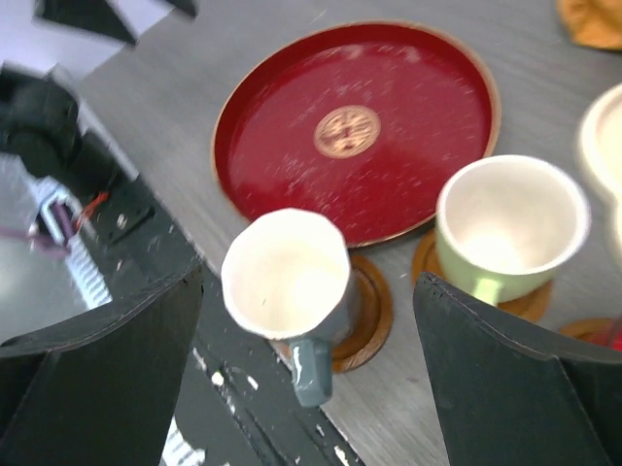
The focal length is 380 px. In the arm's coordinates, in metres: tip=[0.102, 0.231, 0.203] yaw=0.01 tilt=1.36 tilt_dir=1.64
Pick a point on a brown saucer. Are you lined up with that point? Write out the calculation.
Brown saucer: at (372, 329)
Where the gripper would land if lowered vertically: (369, 354)
Gap right in the picture: about 0.004 m
Gap up in the picture: about 0.020 m
Picture right, in the arm's axes = (cos(yaw), sin(yaw)) = (cos(0.01), sin(0.01)) = (1.000, 0.010)
Picture up, in the arm's axes = (-sin(yaw), cos(yaw)) = (-0.010, 1.000)
Move = gap right * picture right + gap up * picture up = 0.004 * (1.000, 0.010) + 0.020 * (-0.010, 1.000) = (0.004, 0.020) m
Target = tip + move = (0.102, 0.231) + (0.004, 0.020) = (0.106, 0.251) m
Distance to move = sqrt(0.004^2 + 0.020^2) = 0.02040 m
Lined up (within 0.02 m)? 0.02040 >= 0.02, so no
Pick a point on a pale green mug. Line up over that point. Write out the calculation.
Pale green mug: at (512, 216)
Where the gripper would land if lowered vertically: (369, 354)
Gap right in the picture: about 0.119 m
Gap up in the picture: about 0.089 m
Picture right, in the arm's axes = (cos(yaw), sin(yaw)) = (cos(0.01), sin(0.01)) = (1.000, 0.010)
Picture up, in the arm's axes = (-sin(yaw), cos(yaw)) = (-0.010, 1.000)
Move = gap right * picture right + gap up * picture up = 0.119 * (1.000, 0.010) + 0.089 * (-0.010, 1.000) = (0.118, 0.090) m
Target = tip + move = (0.102, 0.231) + (0.118, 0.090) = (0.220, 0.321) m
Distance to move = sqrt(0.118^2 + 0.090^2) = 0.148 m
Already lined up (within 0.02 m)? 0.148 >= 0.02, so no
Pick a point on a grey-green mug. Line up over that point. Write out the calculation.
Grey-green mug: at (290, 285)
Where the gripper would land if lowered vertically: (369, 354)
Gap right in the picture: about -0.044 m
Gap up in the picture: about 0.037 m
Picture right, in the arm's axes = (cos(yaw), sin(yaw)) = (cos(0.01), sin(0.01)) = (1.000, 0.010)
Picture up, in the arm's axes = (-sin(yaw), cos(yaw)) = (-0.010, 1.000)
Move = gap right * picture right + gap up * picture up = -0.044 * (1.000, 0.010) + 0.037 * (-0.010, 1.000) = (-0.044, 0.037) m
Target = tip + move = (0.102, 0.231) + (-0.044, 0.037) = (0.058, 0.268) m
Distance to move = sqrt((-0.044)^2 + 0.037^2) = 0.057 m
Already lined up (within 0.02 m)? 0.057 >= 0.02, so no
